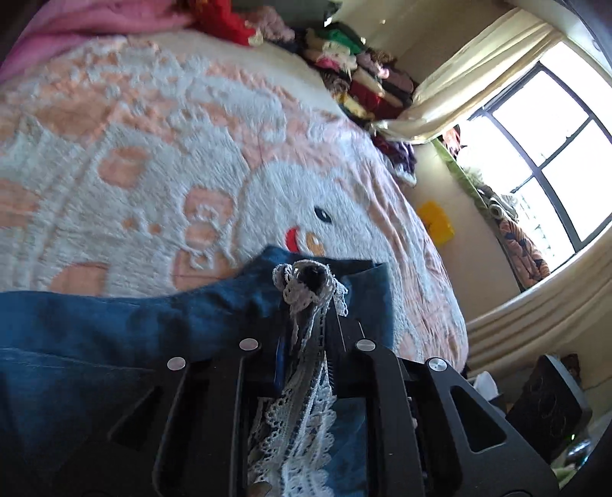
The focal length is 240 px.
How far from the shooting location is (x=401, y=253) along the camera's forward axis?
1.218 feet

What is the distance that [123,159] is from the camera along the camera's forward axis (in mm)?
154

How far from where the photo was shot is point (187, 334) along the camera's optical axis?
117mm

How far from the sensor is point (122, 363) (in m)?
0.081

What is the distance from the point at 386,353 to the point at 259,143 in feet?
0.992

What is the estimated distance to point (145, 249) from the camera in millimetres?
139

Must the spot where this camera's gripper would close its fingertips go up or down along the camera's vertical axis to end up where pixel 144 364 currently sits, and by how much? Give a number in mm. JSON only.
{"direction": "down", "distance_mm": 28}

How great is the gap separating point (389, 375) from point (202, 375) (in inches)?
2.41

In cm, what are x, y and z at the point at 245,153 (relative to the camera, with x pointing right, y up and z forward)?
(-7.3, 11.2, 26.8)

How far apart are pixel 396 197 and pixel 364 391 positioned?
0.538m

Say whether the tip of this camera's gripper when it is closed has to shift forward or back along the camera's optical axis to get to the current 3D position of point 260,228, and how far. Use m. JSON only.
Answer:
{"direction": "forward", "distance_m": 0.090}

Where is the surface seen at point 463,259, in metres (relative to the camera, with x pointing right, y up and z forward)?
(1.127, -0.106, 1.408)

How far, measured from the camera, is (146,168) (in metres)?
0.167

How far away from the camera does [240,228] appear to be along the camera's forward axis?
206 mm

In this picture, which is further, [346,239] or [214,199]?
[346,239]

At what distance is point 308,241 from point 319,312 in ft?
0.510

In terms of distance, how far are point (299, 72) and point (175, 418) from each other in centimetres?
117.1

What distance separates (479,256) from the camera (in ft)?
4.325

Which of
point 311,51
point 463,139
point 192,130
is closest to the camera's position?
point 192,130

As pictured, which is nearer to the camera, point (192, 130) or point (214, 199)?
point (214, 199)

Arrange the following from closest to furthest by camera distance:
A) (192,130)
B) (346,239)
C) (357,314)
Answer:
(357,314), (192,130), (346,239)

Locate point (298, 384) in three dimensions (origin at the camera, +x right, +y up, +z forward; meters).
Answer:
(-0.003, -0.061, 0.090)

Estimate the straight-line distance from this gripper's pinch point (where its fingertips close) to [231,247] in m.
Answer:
0.091

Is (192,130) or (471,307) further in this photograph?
(471,307)

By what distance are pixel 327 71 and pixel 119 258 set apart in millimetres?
1664

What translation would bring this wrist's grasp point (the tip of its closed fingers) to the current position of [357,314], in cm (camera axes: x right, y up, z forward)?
(4.4, -2.4, 5.9)

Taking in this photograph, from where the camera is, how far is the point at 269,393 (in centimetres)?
6.4
